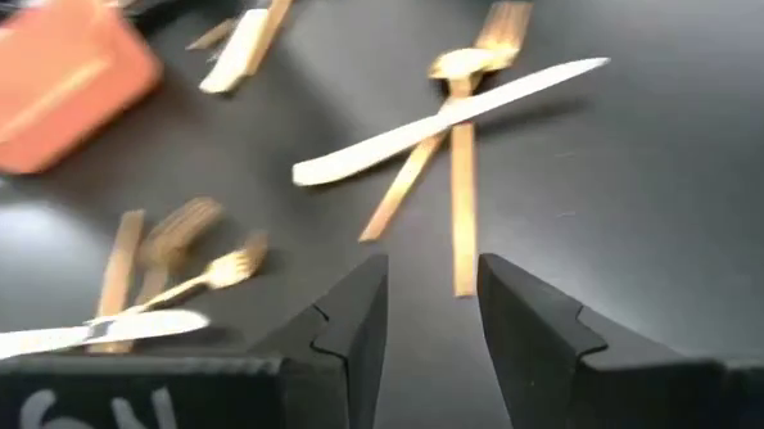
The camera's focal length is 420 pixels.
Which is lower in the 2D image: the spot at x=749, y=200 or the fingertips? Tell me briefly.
In the 2D image, the fingertips appear lower than the spot at x=749, y=200.
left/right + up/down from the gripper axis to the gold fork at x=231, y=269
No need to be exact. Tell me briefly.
Go 13 centimeters to the left and 10 centimeters down.
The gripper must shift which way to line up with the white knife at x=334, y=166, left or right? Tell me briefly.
Going by the photo, left.
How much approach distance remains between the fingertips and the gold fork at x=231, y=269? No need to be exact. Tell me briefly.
Around 17 centimeters to go.
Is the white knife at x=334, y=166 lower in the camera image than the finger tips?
No.
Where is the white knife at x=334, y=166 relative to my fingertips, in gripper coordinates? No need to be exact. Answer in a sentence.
Shift 6 centimeters to the left, 3 centimeters down and 21 centimeters forward.
